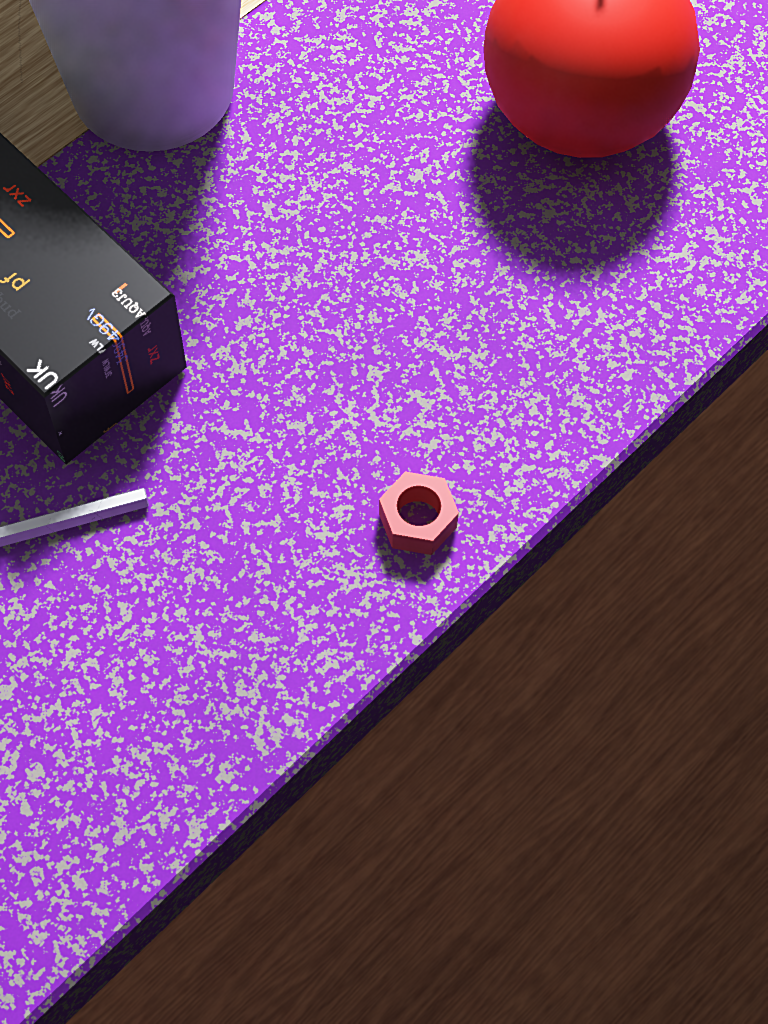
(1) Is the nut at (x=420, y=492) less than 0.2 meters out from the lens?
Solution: no
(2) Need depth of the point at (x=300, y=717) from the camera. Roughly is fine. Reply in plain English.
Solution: Roughly 0.48 meters.
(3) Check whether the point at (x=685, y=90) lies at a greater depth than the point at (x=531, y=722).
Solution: no
